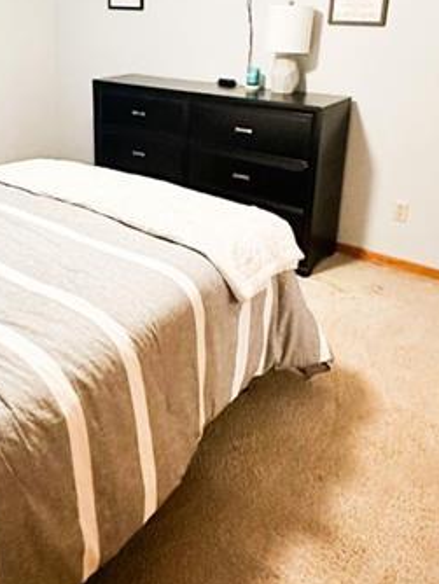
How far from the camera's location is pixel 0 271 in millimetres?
1491

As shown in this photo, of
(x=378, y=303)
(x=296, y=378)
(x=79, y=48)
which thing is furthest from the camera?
(x=79, y=48)

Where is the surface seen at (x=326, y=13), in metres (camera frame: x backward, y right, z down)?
(-2.84, 0.61, -1.60)

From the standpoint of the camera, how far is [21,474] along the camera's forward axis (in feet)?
3.59

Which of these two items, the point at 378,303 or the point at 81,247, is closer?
the point at 81,247

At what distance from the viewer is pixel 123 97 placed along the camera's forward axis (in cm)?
318

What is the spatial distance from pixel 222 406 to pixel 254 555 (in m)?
0.37

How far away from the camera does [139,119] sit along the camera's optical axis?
3.20m

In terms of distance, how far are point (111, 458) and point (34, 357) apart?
292 millimetres

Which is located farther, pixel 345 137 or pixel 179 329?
pixel 345 137

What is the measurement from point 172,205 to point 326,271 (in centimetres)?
150

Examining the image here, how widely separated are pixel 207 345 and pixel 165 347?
0.20 m

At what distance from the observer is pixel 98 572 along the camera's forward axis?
1608 millimetres

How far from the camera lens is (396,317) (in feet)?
9.21

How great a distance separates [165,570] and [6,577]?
0.61 metres

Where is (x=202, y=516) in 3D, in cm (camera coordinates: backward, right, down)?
(-177, -7, 61)

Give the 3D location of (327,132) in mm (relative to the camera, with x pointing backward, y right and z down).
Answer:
(-2793, 567, -871)

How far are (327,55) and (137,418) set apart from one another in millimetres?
2440

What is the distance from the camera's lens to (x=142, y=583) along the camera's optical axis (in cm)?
159

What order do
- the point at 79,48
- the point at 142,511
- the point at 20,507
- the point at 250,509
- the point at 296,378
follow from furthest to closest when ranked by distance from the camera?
the point at 79,48, the point at 296,378, the point at 250,509, the point at 142,511, the point at 20,507

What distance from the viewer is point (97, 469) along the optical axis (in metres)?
1.27

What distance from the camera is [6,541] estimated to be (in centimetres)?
109

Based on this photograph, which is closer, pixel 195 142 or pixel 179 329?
pixel 179 329
